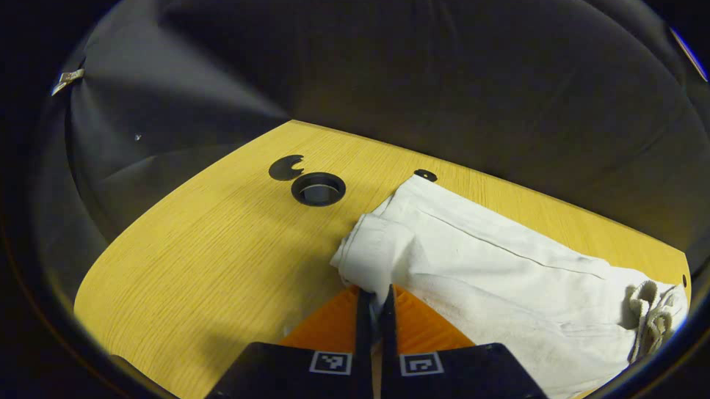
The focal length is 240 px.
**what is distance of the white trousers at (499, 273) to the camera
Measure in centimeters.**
15.7 centimeters.

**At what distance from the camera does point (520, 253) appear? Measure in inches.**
6.7 inches.

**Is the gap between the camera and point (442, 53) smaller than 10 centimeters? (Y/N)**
N.

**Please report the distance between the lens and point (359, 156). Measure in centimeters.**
26.9 centimeters.

